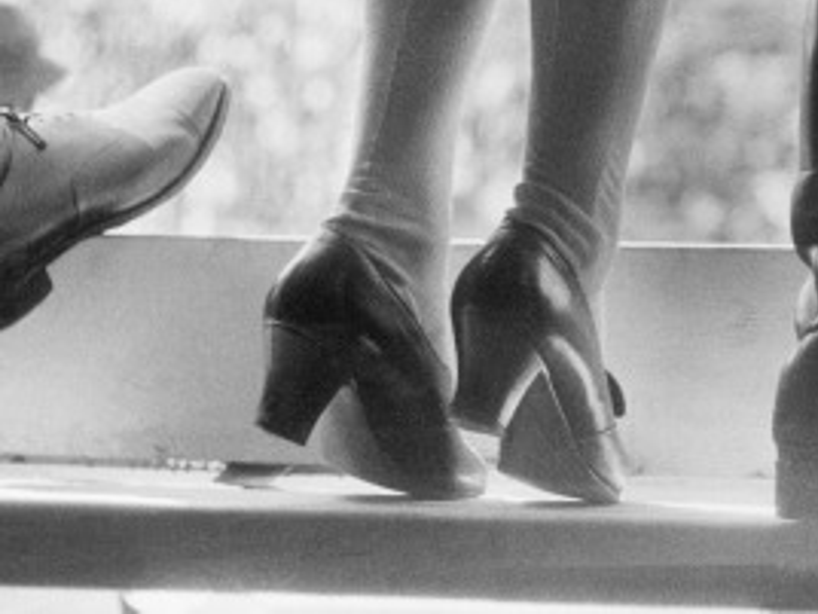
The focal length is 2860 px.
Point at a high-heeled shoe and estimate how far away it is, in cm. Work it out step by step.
Location: (535, 368)
Opposite edges: (492, 236), (581, 499)
Apparent size = √((581 - 492)² + (499 - 236)²) = 278 px
Actual size ≈ 16.5 cm
Distance from the camera = focal length · actual size / apparent size = 2860 · 16.5 / 278 = 169.7 cm
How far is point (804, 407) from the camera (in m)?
1.661
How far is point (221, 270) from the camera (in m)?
2.193
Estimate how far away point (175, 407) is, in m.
2.221
